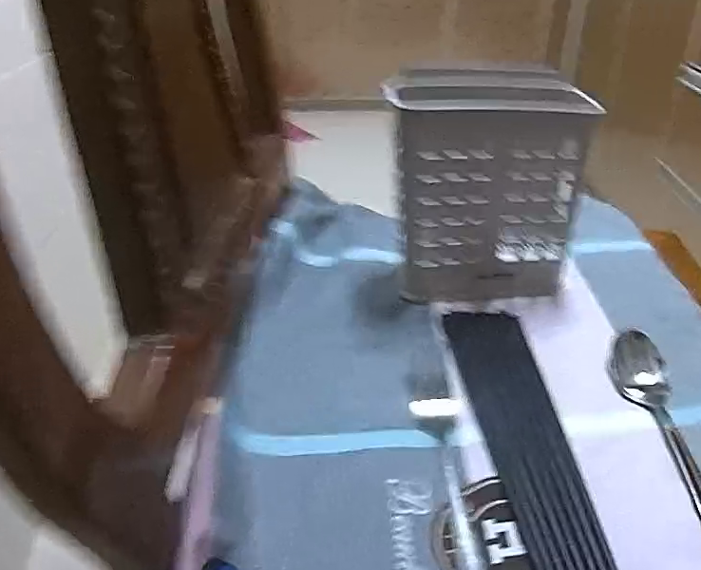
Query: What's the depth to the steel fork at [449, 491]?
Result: 29.7 cm.
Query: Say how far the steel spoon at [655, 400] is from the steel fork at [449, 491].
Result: Looks like 15.5 cm.
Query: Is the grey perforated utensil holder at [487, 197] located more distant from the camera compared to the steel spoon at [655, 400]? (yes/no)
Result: yes
